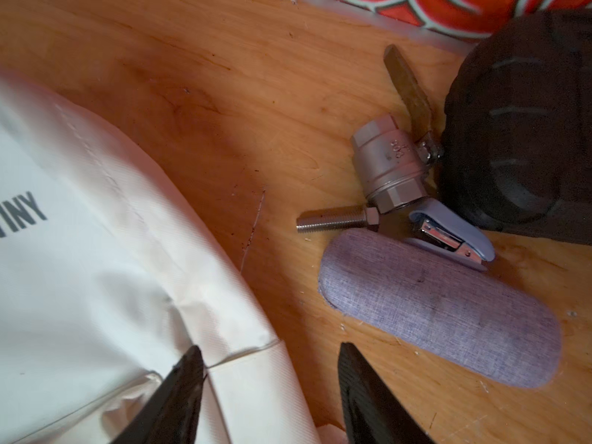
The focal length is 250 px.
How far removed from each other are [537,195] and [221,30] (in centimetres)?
29.3

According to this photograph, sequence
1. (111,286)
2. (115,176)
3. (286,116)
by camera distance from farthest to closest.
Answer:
(286,116) → (111,286) → (115,176)

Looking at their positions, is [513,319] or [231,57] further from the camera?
[231,57]

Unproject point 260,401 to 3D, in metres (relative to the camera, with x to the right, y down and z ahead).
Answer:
(-0.024, 0.109, 0.163)

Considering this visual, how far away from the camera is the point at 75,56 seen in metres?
0.241

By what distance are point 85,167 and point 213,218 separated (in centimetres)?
10.5

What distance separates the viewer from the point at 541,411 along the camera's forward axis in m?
0.204

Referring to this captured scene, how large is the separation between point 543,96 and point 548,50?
0.031 meters

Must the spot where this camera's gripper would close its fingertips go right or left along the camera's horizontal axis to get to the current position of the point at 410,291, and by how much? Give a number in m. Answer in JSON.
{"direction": "right", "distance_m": 0.087}

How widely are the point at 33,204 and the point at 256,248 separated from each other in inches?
5.94

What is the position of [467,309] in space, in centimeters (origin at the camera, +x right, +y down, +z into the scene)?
(11.1, 5.4, 17.8)

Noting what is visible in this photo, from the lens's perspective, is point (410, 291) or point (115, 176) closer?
point (115, 176)

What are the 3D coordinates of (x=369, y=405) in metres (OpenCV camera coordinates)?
(0.019, 0.046, 0.071)

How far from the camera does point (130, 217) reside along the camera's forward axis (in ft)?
0.435

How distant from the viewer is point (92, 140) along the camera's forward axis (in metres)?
0.125

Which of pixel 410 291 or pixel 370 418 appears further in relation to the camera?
pixel 410 291

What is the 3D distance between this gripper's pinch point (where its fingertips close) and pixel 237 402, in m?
0.097

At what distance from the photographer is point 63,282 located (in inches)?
5.67

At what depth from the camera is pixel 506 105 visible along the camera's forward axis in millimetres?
168

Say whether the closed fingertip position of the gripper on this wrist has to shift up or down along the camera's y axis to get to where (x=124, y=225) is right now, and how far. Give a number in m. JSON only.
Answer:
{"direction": "up", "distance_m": 0.046}

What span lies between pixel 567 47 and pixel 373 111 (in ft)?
0.390

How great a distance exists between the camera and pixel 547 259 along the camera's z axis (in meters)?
0.221

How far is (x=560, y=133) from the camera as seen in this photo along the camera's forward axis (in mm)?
163

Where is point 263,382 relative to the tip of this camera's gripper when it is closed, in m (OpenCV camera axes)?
(-0.012, 0.050, 0.068)

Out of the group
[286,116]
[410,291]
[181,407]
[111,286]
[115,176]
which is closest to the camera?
[181,407]

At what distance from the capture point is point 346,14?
255 millimetres

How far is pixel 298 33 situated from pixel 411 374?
1.001 ft
